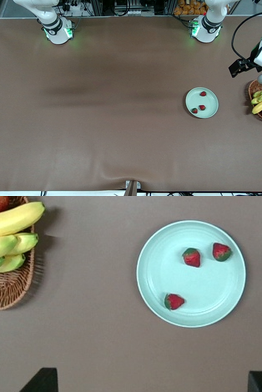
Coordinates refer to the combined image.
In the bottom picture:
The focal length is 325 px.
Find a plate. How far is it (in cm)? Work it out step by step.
Location: (212, 290)
Edges: (136, 274), (246, 274)
Size in the image = 246 − 136 = 110 px
Actual size ≈ 20.2 cm
Depth = focal length × actual size / size in the image = 325 × 20.2 / 110 = 59.7 cm
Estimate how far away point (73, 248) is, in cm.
63.7
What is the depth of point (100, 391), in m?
0.682
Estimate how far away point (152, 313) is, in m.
0.638
